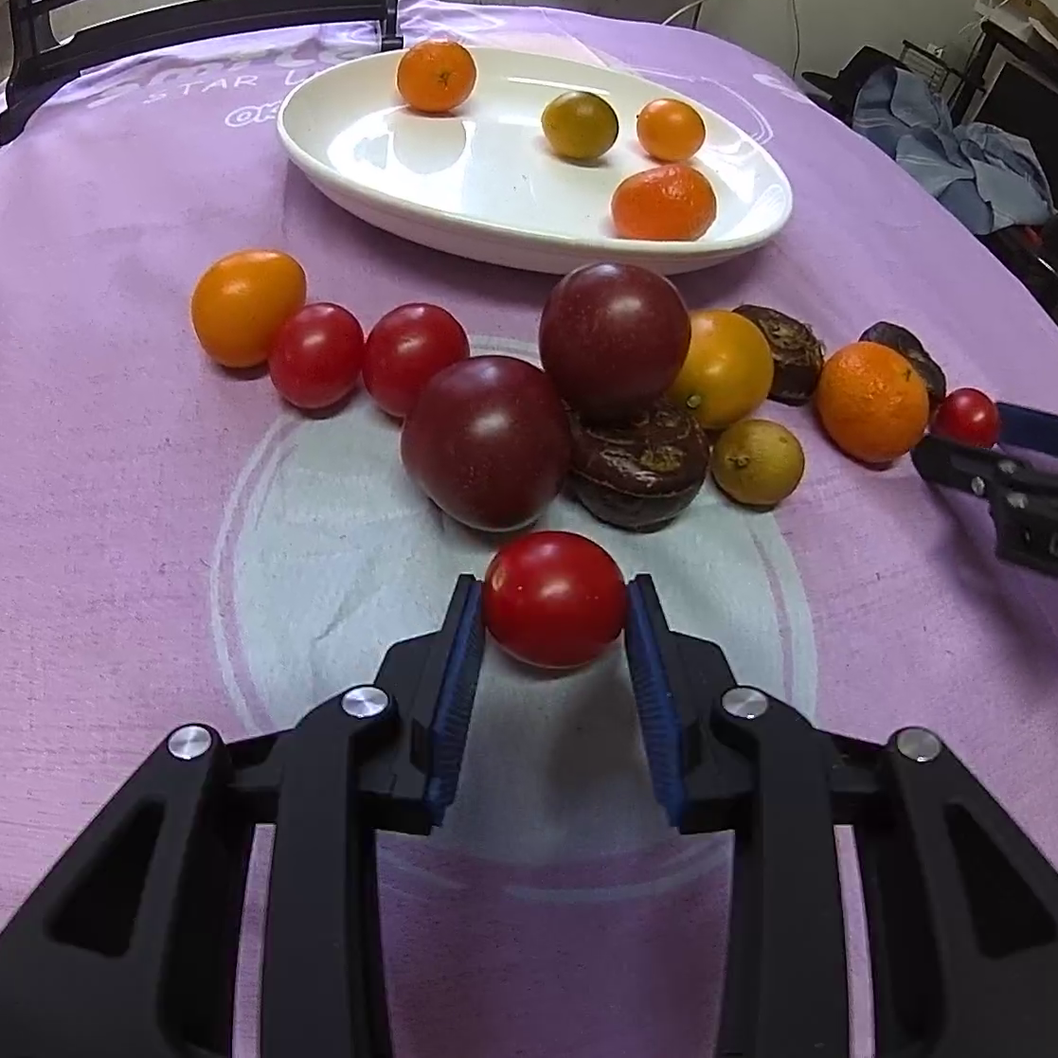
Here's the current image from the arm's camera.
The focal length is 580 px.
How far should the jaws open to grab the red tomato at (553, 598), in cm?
2.8 cm

